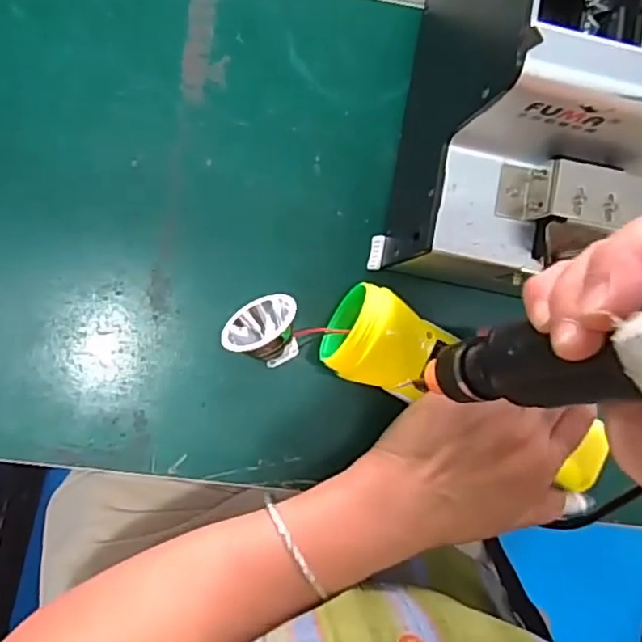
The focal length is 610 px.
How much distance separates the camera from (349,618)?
0.283 metres

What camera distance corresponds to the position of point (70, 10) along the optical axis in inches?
12.95

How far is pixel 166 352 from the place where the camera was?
341 millimetres

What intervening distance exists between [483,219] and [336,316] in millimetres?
101

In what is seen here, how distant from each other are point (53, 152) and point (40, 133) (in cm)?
1.3

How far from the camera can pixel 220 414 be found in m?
0.346

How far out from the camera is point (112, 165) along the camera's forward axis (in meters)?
0.333

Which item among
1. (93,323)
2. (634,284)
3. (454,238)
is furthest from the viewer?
(93,323)

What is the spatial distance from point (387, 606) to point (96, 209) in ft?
0.829

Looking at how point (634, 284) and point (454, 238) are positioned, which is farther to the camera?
point (454, 238)

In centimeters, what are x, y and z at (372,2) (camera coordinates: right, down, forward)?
(3.0, -19.5, 36.3)

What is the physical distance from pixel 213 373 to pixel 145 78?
6.87 inches

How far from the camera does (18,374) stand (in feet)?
1.080

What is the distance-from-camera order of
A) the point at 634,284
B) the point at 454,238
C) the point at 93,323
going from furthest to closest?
1. the point at 93,323
2. the point at 454,238
3. the point at 634,284

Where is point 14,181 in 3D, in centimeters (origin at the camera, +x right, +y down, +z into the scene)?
(-17.3, -7.9, 32.4)

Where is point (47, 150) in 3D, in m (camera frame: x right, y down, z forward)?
(-0.155, -0.097, 0.326)

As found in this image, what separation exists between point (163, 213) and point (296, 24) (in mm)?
140

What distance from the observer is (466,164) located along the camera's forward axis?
0.287 metres

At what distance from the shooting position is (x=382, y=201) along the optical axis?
1.177 feet

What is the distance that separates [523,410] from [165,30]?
0.938ft

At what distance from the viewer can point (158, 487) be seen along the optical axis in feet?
1.439

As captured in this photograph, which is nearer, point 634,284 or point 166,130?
point 634,284
